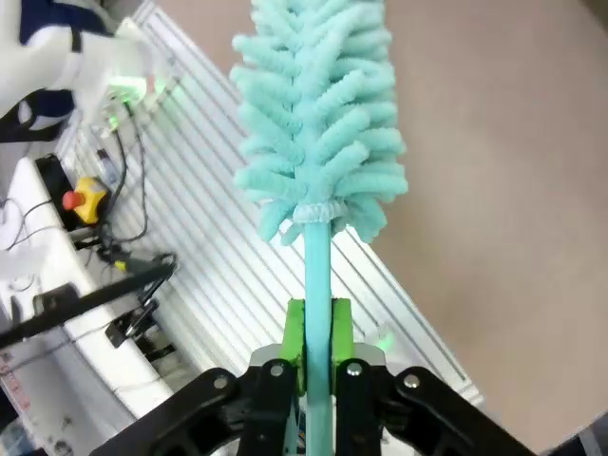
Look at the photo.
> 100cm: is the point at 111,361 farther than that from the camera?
No
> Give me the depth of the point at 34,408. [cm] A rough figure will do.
Maybe 56cm.
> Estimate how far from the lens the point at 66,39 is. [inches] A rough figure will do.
The camera is 16in from the point at 66,39.
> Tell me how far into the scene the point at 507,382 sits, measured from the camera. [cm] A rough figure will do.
Estimated at 35cm.
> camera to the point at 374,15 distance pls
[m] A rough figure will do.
Depth: 0.11m.
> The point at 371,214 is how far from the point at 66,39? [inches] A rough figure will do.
Just about 24in.
